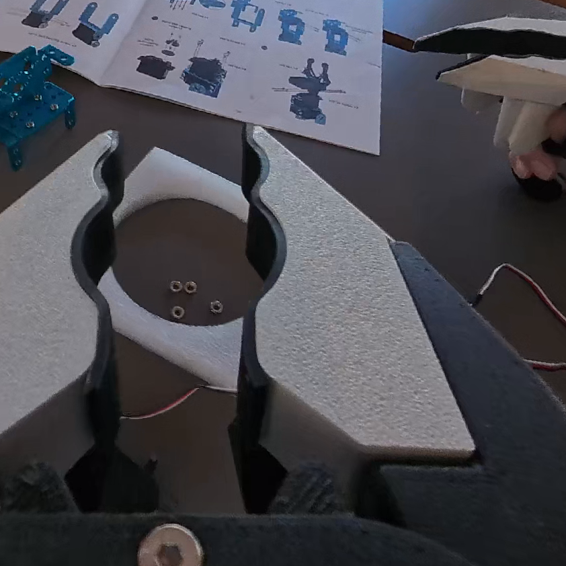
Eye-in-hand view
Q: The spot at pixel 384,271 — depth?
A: 9.3 centimeters from the camera.
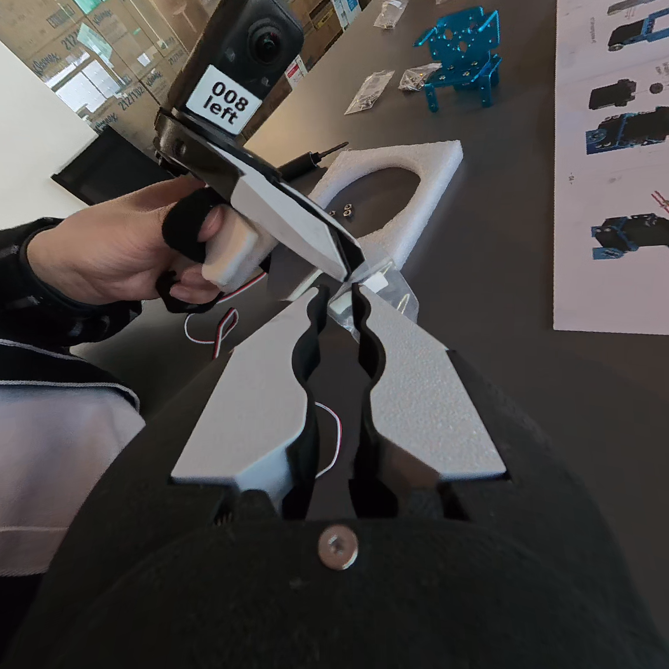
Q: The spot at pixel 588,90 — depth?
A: 21.5 centimeters from the camera.
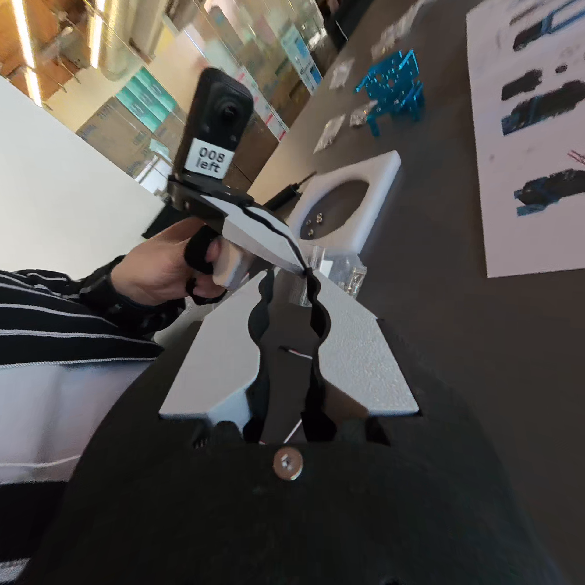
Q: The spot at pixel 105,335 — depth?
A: 24.1 centimeters from the camera.
